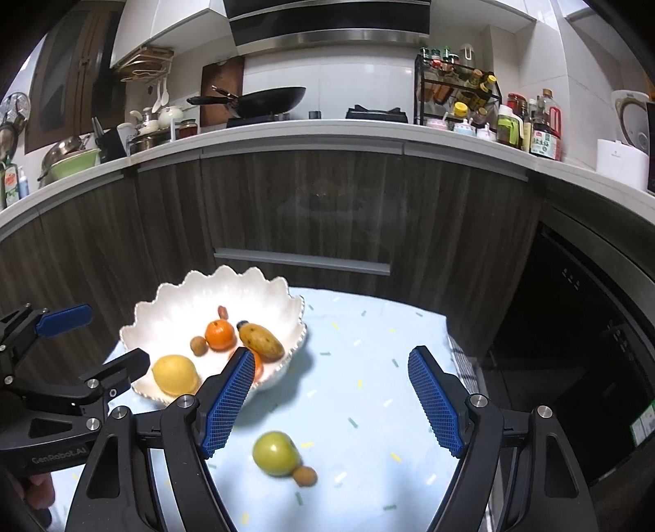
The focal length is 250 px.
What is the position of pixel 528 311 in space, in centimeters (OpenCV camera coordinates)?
(53.8, 7.8, 53.1)

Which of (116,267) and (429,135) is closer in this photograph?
(429,135)

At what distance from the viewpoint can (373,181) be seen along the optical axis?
59.0 centimetres

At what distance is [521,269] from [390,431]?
0.616 metres

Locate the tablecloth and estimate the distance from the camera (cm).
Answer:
(369, 348), 36.9 cm

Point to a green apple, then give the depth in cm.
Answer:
[275,452], 19.2 cm

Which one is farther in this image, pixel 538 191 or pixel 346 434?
pixel 538 191

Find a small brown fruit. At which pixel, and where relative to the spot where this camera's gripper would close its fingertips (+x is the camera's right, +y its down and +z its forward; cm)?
[304,476], offset (-2.7, 15.2, 6.2)

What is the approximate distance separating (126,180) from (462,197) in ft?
3.728

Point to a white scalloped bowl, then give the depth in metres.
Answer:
[172,302], 0.377 metres

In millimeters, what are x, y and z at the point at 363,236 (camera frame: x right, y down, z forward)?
(88, -126, 675)

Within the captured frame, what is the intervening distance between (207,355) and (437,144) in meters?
0.649

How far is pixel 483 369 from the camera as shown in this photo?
73.1 centimetres

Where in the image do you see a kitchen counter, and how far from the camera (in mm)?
(327, 131), 524 mm

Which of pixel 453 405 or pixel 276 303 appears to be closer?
pixel 453 405

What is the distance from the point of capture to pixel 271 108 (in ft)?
2.411

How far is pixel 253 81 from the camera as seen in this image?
2.995 ft

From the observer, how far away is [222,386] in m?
0.083

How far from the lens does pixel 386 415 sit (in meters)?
0.268

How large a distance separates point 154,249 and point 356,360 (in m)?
0.954

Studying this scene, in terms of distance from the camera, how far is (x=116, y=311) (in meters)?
0.717

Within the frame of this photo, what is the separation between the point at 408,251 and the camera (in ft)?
2.200

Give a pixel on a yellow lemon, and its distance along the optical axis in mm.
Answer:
(174,375), 245 mm
